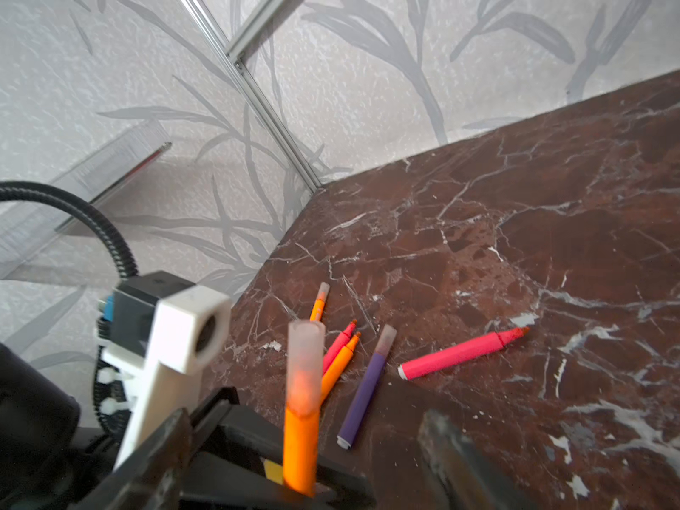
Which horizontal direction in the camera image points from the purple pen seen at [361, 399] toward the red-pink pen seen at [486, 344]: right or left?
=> Right
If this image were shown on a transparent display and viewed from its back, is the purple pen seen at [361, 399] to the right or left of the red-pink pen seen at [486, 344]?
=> Right
